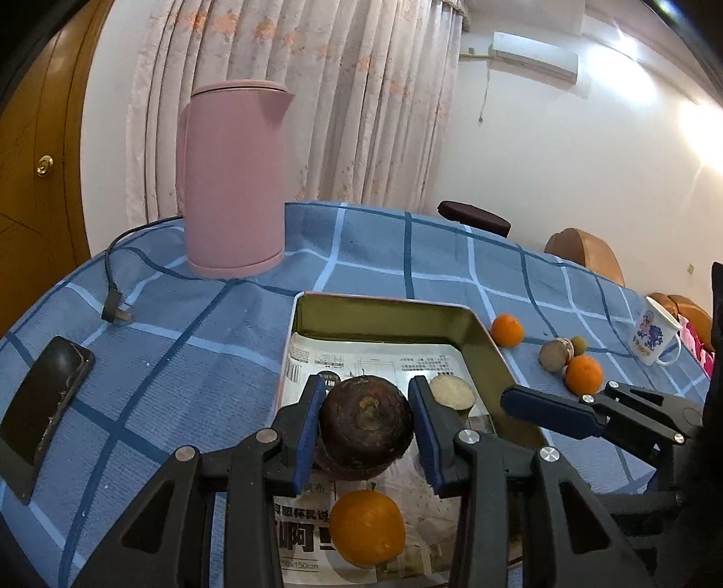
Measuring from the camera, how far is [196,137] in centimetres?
21.0

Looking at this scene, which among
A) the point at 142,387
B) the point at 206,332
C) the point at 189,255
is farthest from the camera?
the point at 189,255

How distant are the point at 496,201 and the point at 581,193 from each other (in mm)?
864

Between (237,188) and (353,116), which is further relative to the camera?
(353,116)

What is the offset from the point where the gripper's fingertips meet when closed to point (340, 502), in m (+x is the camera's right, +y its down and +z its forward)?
(-0.010, 0.048, -0.030)

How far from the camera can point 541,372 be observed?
0.802 feet

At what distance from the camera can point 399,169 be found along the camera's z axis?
6.167 feet

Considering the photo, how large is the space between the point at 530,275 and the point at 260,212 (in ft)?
1.382

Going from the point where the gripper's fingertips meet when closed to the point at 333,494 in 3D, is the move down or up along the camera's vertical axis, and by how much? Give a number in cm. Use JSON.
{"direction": "down", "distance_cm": 6.6}

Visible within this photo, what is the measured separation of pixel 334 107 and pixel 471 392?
1.402 meters

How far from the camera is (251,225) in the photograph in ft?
0.936

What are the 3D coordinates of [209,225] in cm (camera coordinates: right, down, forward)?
(-17.3, -9.7, 26.5)

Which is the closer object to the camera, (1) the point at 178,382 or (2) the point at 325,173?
(1) the point at 178,382

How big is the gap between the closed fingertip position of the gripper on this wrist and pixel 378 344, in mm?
112

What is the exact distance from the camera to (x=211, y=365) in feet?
0.615

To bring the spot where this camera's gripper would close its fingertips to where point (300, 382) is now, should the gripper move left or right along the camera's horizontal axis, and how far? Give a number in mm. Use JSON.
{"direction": "left", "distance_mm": 45}

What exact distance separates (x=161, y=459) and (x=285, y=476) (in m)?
0.119

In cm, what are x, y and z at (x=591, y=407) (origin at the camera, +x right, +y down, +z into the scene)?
(11.3, 4.7, 9.8)

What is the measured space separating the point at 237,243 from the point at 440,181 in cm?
258.5

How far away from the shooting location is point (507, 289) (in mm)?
385

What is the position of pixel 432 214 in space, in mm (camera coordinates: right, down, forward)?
(653, -939, 2508)

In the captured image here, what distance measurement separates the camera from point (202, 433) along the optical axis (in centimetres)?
14.0

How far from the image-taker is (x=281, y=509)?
0.378ft

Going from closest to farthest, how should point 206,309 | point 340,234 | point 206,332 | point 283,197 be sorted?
point 206,332
point 206,309
point 283,197
point 340,234

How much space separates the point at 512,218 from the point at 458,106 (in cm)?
118.9

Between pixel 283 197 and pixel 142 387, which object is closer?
pixel 142 387

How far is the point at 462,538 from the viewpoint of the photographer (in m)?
0.044
